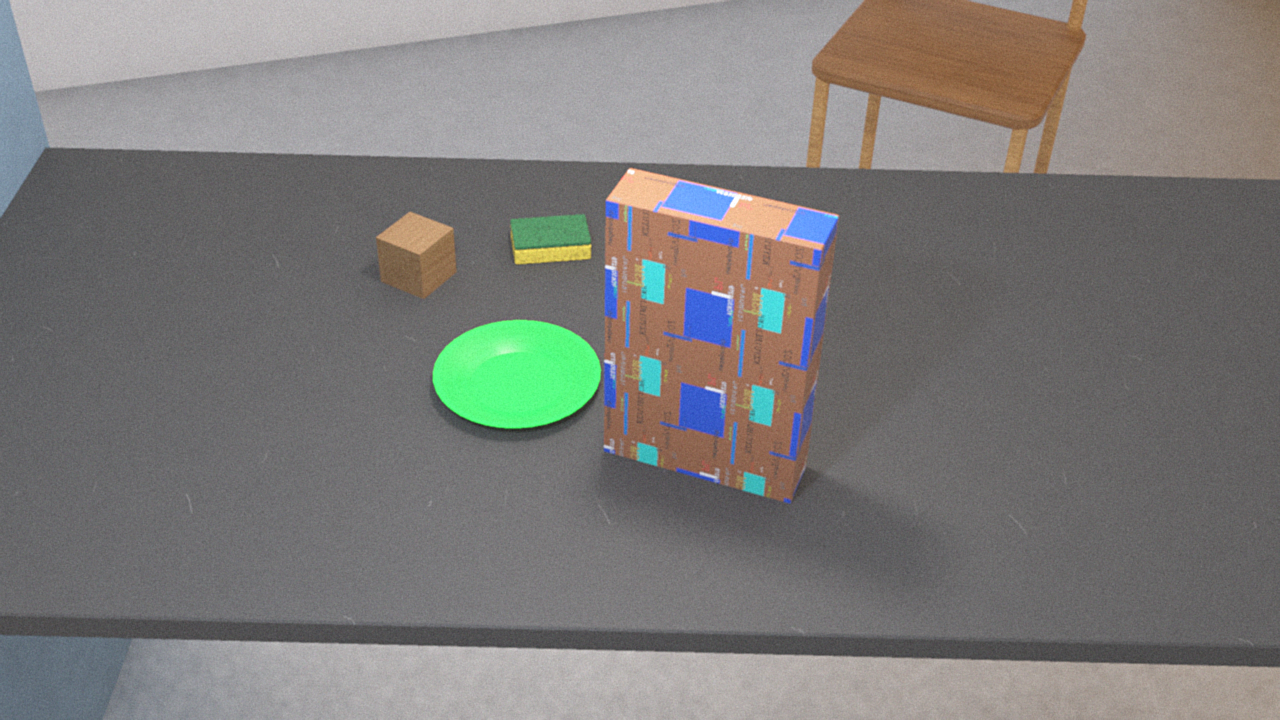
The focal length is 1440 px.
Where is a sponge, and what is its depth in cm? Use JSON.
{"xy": [550, 239], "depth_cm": 165.3}
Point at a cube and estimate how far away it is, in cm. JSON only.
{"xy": [416, 255], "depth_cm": 157.0}
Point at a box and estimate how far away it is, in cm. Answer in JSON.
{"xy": [714, 330], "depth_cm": 127.5}
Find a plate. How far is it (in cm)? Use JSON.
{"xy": [516, 374], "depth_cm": 150.2}
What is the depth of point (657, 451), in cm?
139.3
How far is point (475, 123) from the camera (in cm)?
340.6
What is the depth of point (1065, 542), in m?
1.339
